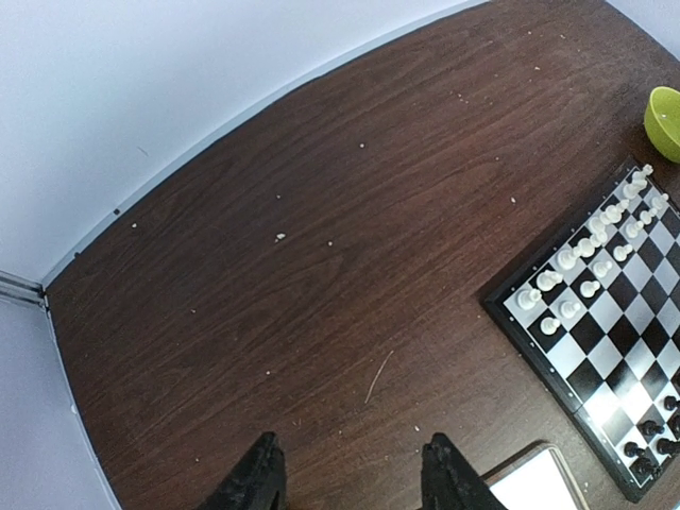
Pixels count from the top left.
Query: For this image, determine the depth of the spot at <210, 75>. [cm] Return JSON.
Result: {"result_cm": 37.6}
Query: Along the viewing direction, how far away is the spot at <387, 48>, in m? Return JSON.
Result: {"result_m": 0.442}
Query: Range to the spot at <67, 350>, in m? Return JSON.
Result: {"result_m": 0.380}
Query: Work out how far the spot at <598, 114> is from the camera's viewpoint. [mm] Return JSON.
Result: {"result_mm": 369}
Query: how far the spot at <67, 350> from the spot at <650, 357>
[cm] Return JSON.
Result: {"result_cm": 70.5}
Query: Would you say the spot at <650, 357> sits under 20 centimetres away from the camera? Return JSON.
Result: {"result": false}
